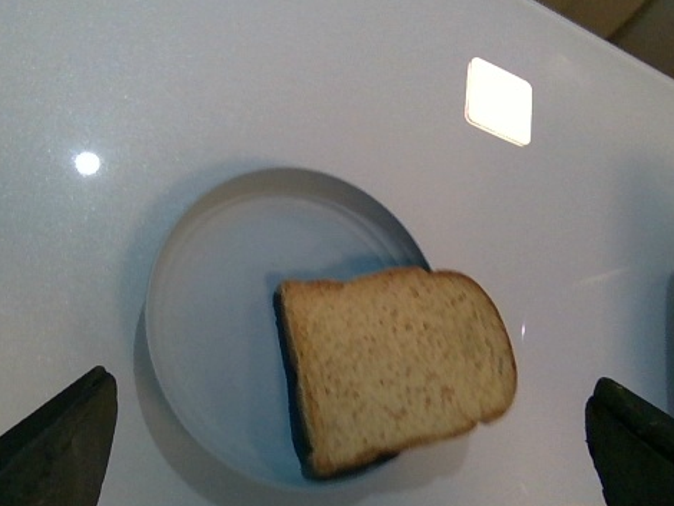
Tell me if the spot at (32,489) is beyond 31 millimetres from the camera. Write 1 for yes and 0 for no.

1

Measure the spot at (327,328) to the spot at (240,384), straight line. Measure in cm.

Around 6.1 centimetres, point to point.

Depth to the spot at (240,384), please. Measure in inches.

The camera is 13.0 inches from the spot at (240,384).

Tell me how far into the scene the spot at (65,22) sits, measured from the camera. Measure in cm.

Somewhere near 36.7 centimetres.

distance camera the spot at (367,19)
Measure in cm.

Approximately 49.7 centimetres.

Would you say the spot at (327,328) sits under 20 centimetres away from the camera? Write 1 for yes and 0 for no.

0

